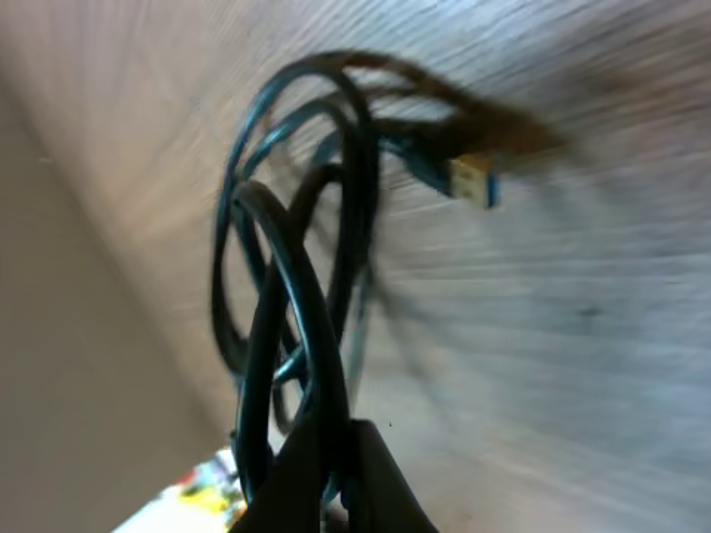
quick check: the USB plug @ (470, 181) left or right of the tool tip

Right for the USB plug @ (470, 181).

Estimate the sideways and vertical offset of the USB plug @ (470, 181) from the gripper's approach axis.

Move the gripper 3.6 centimetres right and 3.7 centimetres up.

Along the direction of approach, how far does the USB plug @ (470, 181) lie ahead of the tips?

Approx. 5.8 centimetres.

